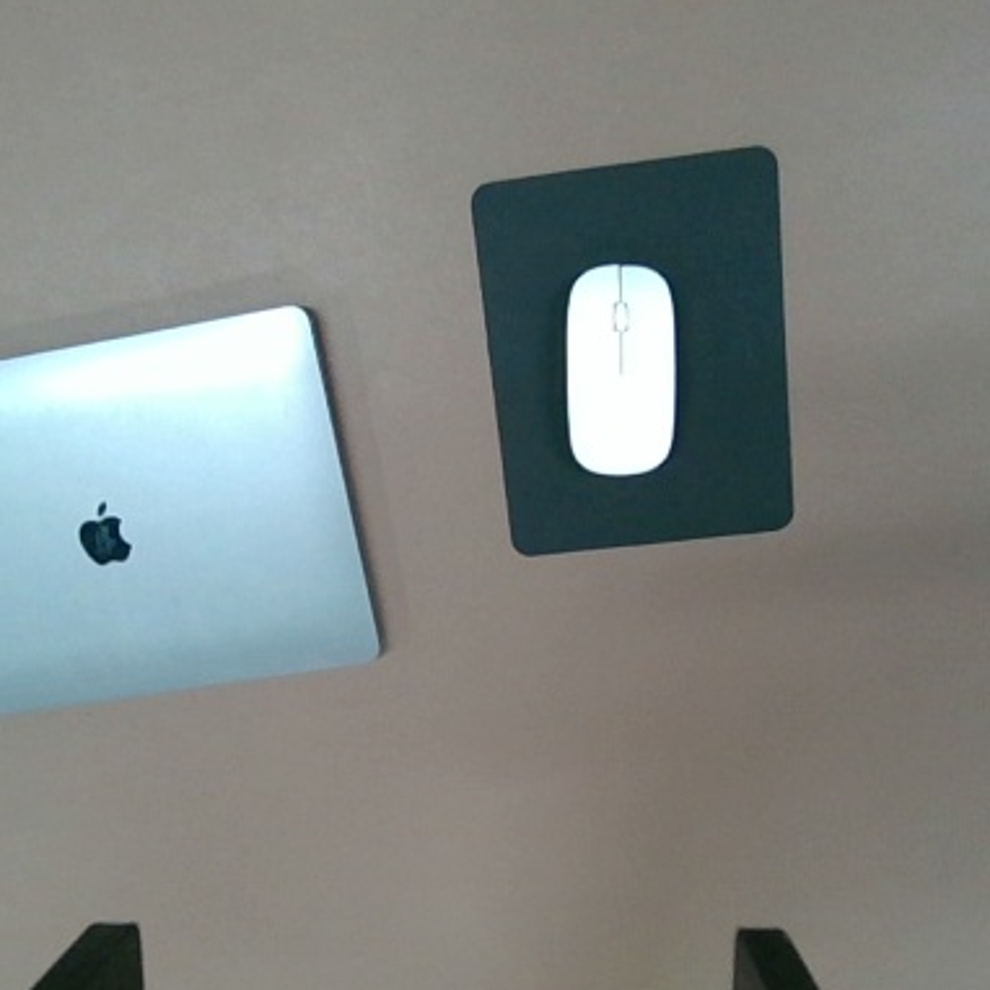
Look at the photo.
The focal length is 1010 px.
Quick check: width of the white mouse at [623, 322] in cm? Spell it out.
Six centimetres.
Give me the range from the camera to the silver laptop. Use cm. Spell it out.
Sixty centimetres.
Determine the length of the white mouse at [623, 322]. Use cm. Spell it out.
Eleven centimetres.
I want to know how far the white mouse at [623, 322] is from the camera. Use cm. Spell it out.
Fifty-three centimetres.
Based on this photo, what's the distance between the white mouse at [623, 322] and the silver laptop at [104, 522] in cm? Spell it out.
Thirty-two centimetres.
